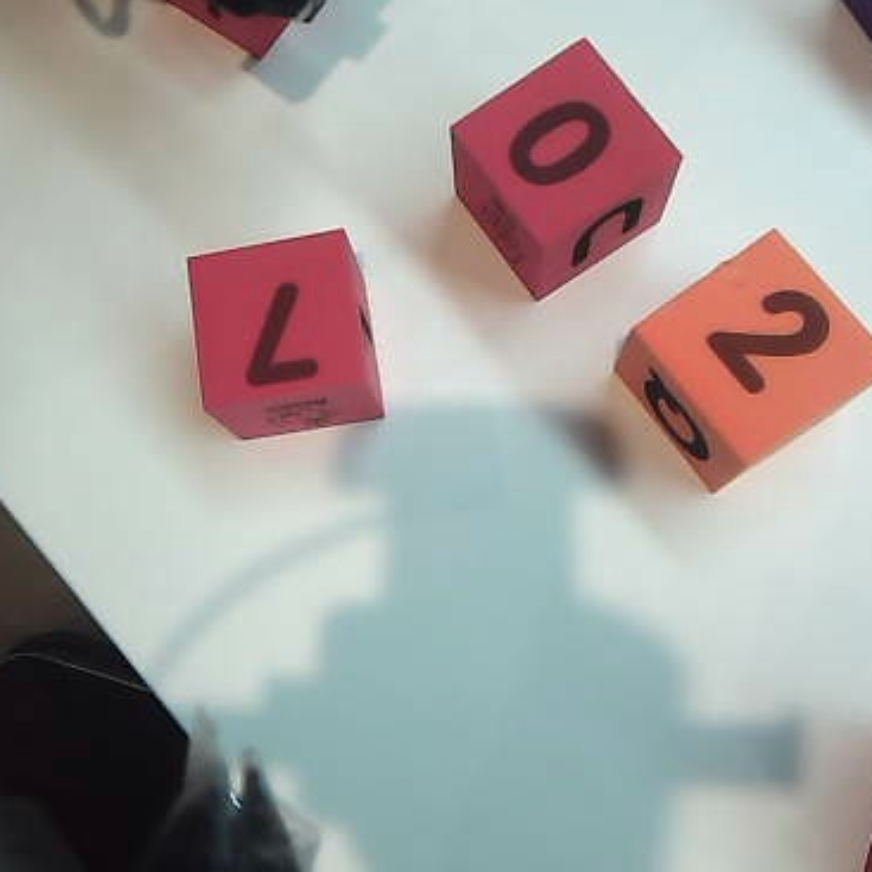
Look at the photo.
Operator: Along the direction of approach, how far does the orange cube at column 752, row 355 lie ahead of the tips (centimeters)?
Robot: About 20.1 centimeters
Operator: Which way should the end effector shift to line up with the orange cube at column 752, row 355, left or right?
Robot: Right
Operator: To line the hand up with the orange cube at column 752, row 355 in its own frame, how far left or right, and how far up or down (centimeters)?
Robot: Right by 12.2 centimeters; down by 7.2 centimeters
